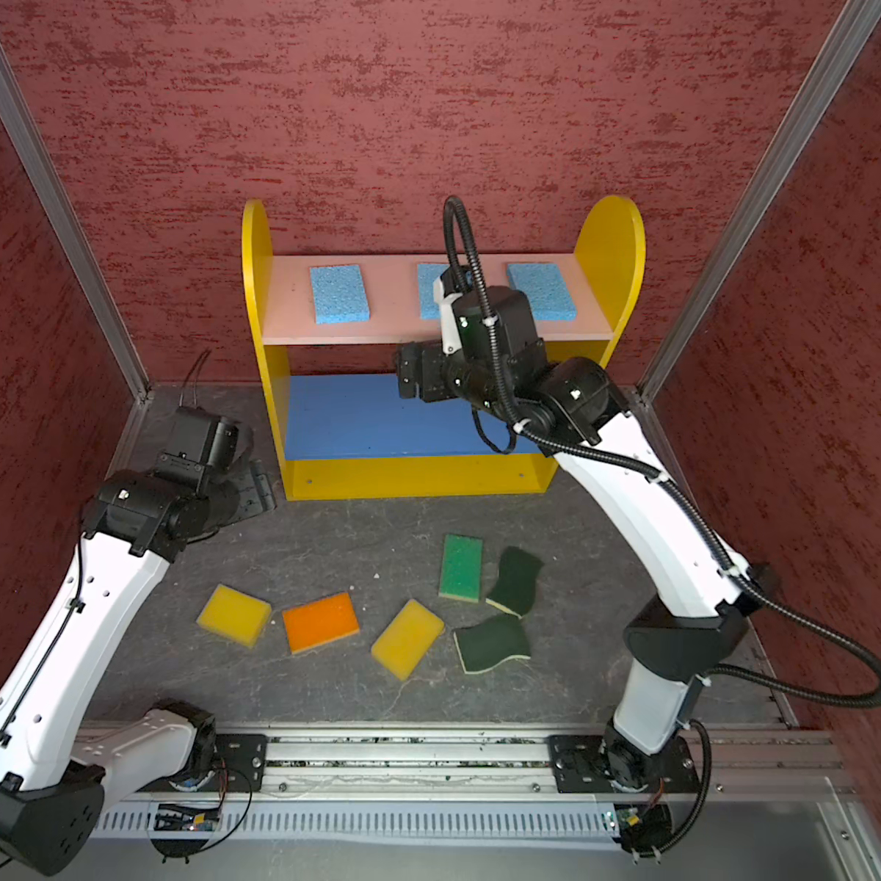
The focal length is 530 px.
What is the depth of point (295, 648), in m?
0.85
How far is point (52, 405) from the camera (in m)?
0.95
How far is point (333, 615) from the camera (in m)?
0.89
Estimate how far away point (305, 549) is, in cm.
97.6
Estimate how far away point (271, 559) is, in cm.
96.7
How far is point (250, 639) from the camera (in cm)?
85.5
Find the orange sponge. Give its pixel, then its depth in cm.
(310, 625), 87.5 cm
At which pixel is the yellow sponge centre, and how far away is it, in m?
(403, 647), 0.855 m
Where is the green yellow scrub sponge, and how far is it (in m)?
(461, 567), 0.937 m
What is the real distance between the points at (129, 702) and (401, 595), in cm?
45.8
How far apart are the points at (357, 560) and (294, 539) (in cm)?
12.7
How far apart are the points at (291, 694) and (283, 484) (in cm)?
35.9
